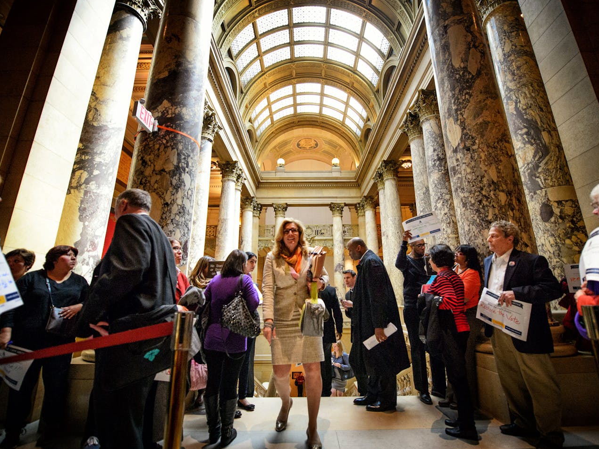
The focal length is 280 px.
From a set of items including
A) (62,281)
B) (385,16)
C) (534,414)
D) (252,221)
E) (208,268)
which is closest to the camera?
(534,414)

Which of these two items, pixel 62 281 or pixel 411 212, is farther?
pixel 411 212

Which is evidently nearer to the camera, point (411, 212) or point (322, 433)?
point (322, 433)

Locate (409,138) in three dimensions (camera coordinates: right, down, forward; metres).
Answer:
(3.89, -3.03, 9.95)

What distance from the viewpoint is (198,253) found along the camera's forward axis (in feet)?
29.1

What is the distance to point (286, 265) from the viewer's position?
2.51 m

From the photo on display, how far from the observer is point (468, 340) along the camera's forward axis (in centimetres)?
295

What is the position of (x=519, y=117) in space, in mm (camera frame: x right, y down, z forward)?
(3472, -1693, 4400)

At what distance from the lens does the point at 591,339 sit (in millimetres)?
1269

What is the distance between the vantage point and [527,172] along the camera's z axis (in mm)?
4254

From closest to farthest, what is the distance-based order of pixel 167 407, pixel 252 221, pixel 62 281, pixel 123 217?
pixel 167 407
pixel 123 217
pixel 62 281
pixel 252 221

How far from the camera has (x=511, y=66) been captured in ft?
15.3

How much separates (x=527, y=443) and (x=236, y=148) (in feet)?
44.9

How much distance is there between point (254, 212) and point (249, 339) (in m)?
15.3

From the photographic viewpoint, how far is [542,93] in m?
4.38

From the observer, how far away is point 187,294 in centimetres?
198

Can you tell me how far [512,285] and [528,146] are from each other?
3.20m

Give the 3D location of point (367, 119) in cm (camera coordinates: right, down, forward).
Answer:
(420, -649, 1744)

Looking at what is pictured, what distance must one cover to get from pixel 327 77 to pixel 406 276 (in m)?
16.7

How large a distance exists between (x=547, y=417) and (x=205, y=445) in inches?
98.3

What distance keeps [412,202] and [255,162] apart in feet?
37.3

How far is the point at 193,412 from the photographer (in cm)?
303

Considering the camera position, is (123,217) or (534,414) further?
(534,414)
